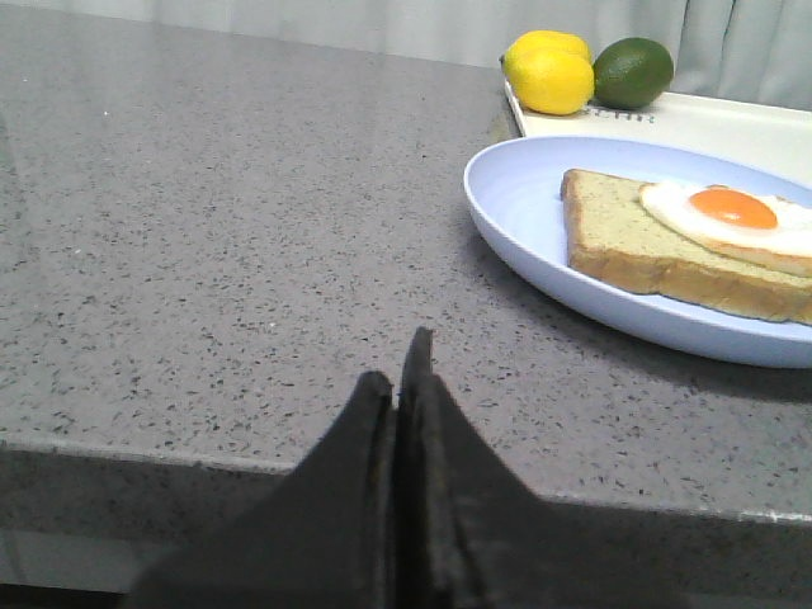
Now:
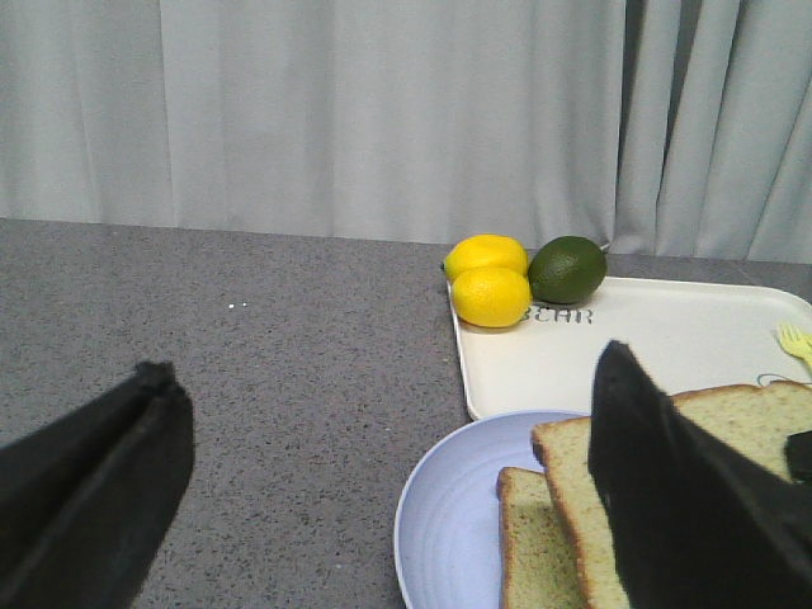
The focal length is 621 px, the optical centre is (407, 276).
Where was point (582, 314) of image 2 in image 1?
[644, 117]
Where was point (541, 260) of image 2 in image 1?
[605, 58]
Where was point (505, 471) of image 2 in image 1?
[572, 171]
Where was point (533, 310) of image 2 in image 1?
[593, 109]
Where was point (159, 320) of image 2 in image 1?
[214, 80]
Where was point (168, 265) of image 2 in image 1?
[220, 52]
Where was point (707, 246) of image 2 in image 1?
[771, 90]
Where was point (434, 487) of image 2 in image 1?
[499, 176]
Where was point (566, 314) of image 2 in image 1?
[627, 115]
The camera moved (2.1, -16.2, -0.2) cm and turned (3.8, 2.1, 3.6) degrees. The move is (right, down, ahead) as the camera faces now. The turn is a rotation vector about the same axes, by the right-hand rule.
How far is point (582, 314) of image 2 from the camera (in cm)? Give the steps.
Same point in image 1: (644, 117)
Lens distortion: small
With the camera's turn undone = (644, 117) rotated by (-3.8, -2.1, -3.6) degrees = (606, 149)
Shift in y = 149 - 314 = -165 px
Pixels from centre = 149 - 276 = -127 px
Depth = (focal length · move down - pixels from centre · move ahead) / shift = (621 · (-16.2) - (-127) · (-0.2)) / (-165) = (-10060.2 - 25.4) / (-165) = -10085.6 / (-165) = 61.1 cm
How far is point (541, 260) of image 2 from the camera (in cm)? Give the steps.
Same point in image 1: (605, 58)
Lens distortion: small
With the camera's turn undone = (605, 58) rotated by (-3.8, -2.1, -3.6) degrees = (564, 94)
Shift in y = 94 - 260 = -166 px
Pixels from centre = 94 - 276 = -182 px
Depth = (focal length · move down - pixels from centre · move ahead) / shift = (621 · (-16.2) - (-182) · (-0.2)) / (-166) = (-10060.2 - 36.4) / (-166) = -10096.6 / (-166) = 60.8 cm
